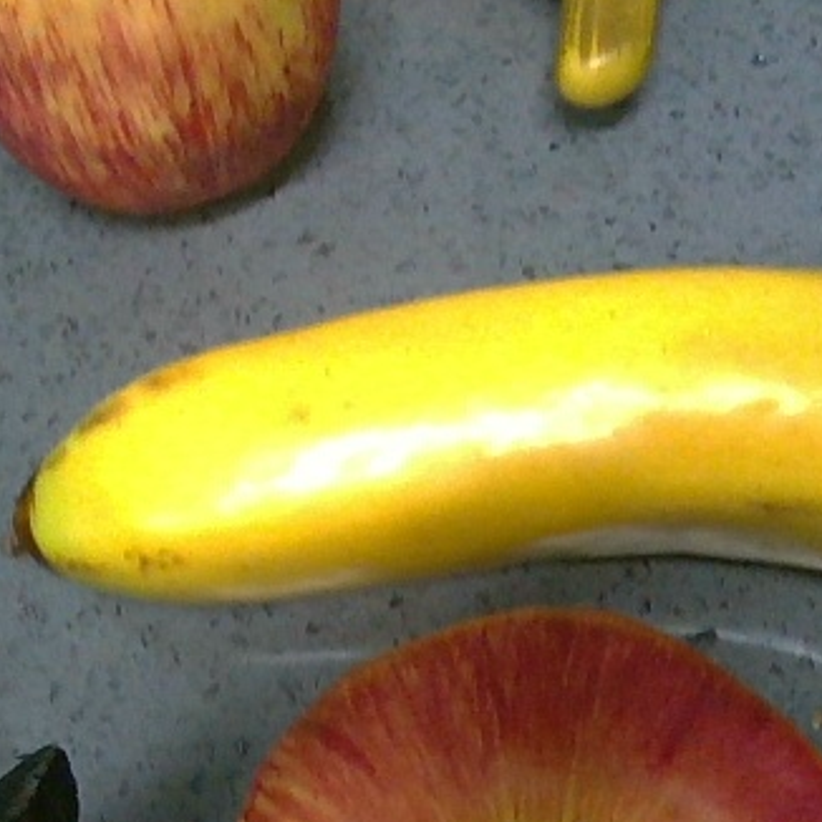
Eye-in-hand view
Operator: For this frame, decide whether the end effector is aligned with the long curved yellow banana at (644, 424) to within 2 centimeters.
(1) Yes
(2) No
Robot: (2) No
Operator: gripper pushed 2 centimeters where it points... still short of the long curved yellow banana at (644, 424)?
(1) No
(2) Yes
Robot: (2) Yes
